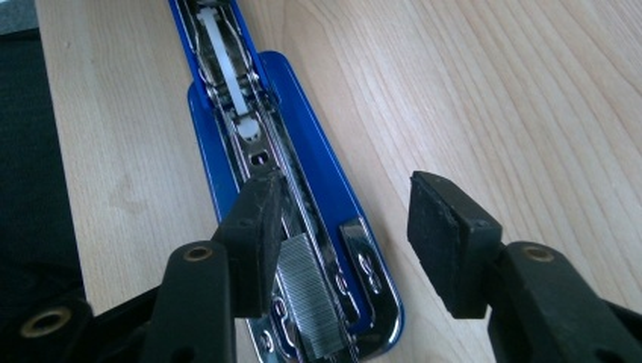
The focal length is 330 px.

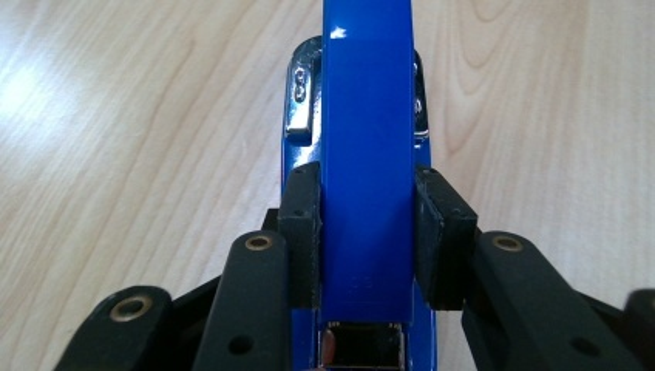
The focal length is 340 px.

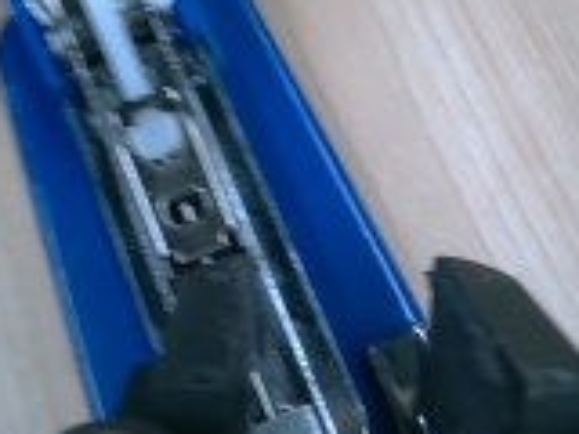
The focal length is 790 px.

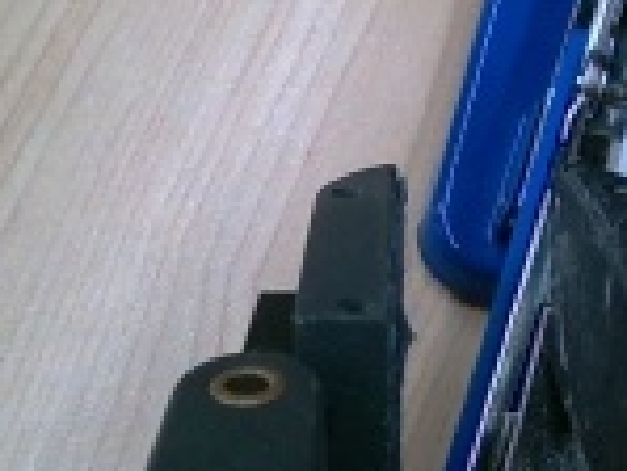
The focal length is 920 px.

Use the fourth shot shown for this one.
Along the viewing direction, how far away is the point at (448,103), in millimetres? 154 millimetres
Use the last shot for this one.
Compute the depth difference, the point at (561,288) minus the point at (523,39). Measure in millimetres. -51 millimetres
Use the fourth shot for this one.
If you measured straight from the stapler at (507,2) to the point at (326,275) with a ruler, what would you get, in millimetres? 82 millimetres
